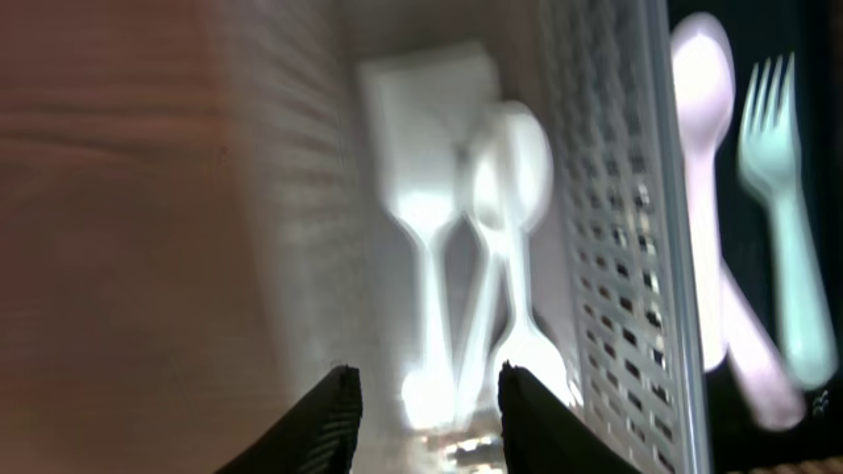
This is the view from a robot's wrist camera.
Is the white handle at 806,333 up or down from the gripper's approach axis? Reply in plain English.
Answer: For pointing at the white handle at 806,333, the required vertical shift in gripper coordinates is down.
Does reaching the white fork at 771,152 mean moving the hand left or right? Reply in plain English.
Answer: The white fork at 771,152 is positioned to the gripper's right.
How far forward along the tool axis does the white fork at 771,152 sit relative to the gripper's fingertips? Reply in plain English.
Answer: Measured along the approach axis, the fingertips are short of the white fork at 771,152 by 13.8 centimeters.
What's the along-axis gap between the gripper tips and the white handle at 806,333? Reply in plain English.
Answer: The forward distance from the fingertips along the gripper's pointing direction to the white handle at 806,333 is 10.5 centimeters.
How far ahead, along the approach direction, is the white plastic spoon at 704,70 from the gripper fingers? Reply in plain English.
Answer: Along the tool axis, the white plastic spoon at 704,70 sits beyond the tool tip by 15.1 centimeters.
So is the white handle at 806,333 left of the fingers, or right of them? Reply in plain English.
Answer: To bring the tool in line with the white handle at 806,333, nudge it right.
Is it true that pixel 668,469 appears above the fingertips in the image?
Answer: No.
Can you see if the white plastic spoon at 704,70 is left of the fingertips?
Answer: No
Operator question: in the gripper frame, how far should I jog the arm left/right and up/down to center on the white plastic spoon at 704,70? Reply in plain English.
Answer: Aligning the claw with the white plastic spoon at 704,70 in the gripper's frame takes 13.7 centimeters to the right and 5.5 centimeters up.
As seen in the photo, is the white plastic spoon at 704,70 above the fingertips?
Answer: Yes.
